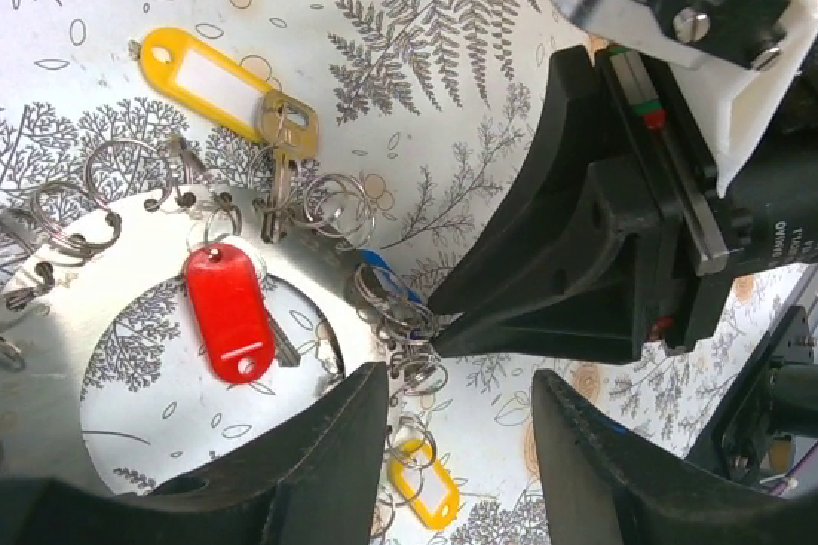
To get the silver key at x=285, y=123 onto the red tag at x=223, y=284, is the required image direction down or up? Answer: Down
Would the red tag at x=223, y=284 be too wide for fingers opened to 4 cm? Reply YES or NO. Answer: NO
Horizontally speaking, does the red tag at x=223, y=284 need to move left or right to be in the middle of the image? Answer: Right
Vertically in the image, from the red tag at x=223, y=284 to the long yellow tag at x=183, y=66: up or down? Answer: Up
